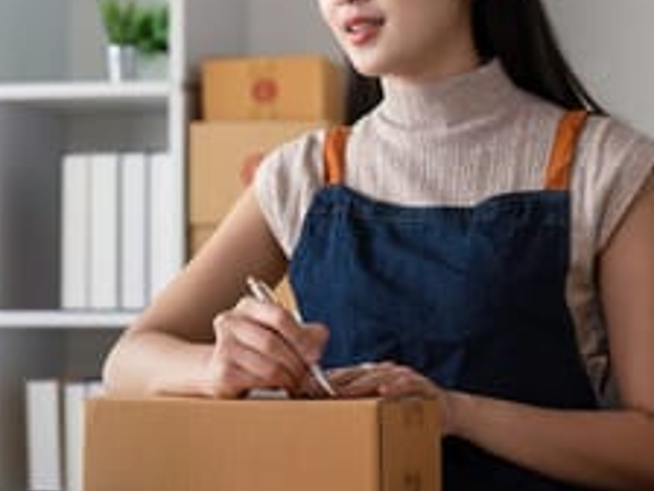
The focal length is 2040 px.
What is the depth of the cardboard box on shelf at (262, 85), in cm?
348.4
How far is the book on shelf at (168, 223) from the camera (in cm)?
355.7
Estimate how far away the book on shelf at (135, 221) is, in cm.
359.0
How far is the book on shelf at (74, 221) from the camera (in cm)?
361.5
